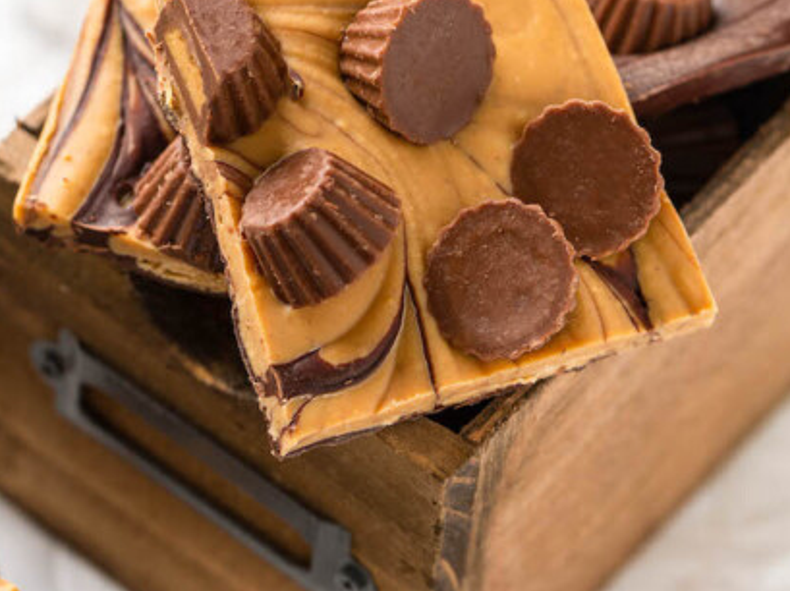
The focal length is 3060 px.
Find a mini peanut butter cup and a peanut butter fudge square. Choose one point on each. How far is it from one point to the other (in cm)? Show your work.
Mini peanut butter cup: pixel (317, 225), depth ≈ 47.2 cm
Peanut butter fudge square: pixel (418, 172), depth ≈ 49.9 cm
Offset in the image plane ≈ 1.9 cm
Depth offset = 49.9 − 47.2 = 2.7 cm
Total distance = √(offset in the image plane² + depth offset²) = √(1.9² + 2.7²) = 3.3 cm
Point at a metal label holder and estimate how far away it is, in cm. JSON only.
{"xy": [194, 443], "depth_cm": 54.4}
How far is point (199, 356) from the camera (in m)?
0.521
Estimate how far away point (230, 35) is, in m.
0.484
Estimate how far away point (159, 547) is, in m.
0.584
